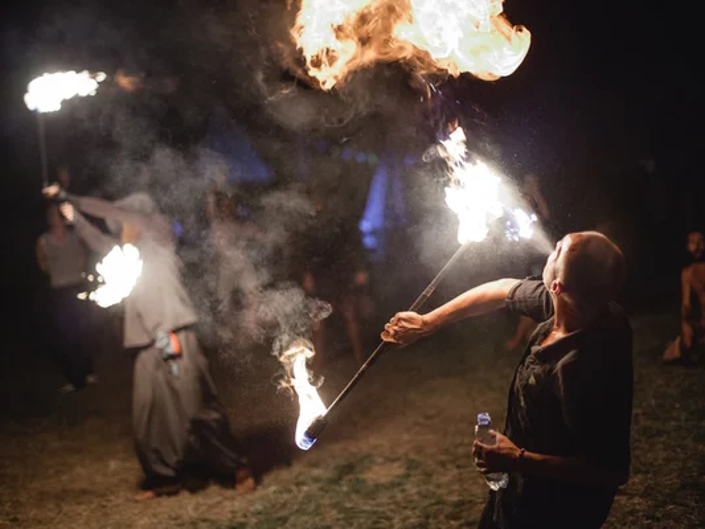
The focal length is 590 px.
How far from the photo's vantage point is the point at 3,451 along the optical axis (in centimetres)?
663

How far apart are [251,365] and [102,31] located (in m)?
6.69

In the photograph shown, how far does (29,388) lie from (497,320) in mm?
8121

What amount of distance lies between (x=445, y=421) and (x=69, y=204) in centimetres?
439

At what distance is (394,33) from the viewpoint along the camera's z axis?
4604 millimetres

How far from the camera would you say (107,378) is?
372 inches

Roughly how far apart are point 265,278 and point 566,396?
5.34m

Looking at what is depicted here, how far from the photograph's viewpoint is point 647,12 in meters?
14.4

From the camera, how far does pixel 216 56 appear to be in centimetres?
871

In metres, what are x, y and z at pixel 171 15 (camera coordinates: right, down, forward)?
(-2.37, -3.26, 7.73)

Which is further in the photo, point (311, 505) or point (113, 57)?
point (113, 57)

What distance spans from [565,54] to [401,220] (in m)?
5.33

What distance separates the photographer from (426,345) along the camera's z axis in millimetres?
10133

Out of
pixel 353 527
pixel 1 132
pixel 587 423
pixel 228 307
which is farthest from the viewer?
pixel 1 132

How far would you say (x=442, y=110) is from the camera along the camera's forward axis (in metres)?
5.64

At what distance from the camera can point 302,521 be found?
4.57 metres

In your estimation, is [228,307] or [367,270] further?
[367,270]

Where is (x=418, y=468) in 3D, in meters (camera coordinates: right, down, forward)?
(0.61, 1.88, 5.40)

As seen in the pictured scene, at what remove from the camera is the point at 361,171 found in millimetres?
13358

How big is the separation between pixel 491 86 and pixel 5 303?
1431 centimetres

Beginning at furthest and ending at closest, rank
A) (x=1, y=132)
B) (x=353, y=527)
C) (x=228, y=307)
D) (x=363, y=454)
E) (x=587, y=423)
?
(x=1, y=132) > (x=228, y=307) > (x=363, y=454) > (x=353, y=527) > (x=587, y=423)

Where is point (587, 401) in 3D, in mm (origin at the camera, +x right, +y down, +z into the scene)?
(881, 512, 2179)

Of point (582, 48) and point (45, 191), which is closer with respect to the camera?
point (45, 191)
